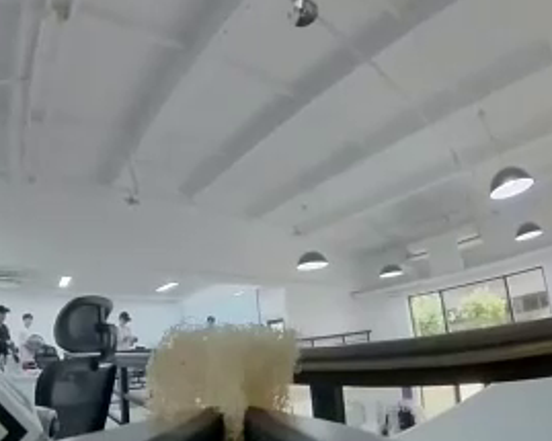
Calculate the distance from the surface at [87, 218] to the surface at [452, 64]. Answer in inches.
211.0 inches.
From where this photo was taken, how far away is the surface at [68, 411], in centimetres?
68.9 centimetres.
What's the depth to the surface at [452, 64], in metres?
3.333 metres.
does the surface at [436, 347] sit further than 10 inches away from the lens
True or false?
True.
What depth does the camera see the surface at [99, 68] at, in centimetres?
268.7 centimetres.
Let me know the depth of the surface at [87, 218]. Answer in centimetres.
423.2 centimetres.
